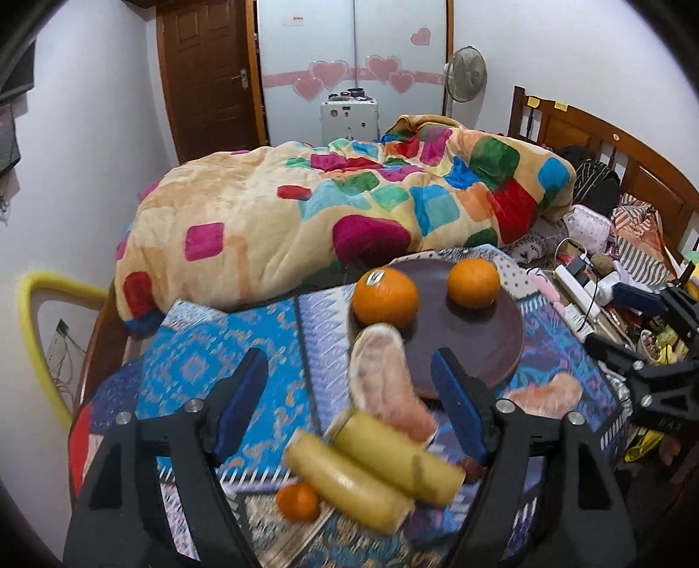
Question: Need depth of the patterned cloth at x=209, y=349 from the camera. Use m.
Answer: About 0.27 metres.

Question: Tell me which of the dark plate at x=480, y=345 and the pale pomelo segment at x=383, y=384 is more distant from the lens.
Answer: The dark plate is further away.

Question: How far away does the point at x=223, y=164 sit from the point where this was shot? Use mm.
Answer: 734 millimetres, roughly.

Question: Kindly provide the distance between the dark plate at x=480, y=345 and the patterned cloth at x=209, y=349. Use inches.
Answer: Best guess: 12 inches.

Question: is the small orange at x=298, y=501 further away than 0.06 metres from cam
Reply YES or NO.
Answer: YES

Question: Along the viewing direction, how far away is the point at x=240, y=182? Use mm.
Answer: I'd say 683 millimetres.

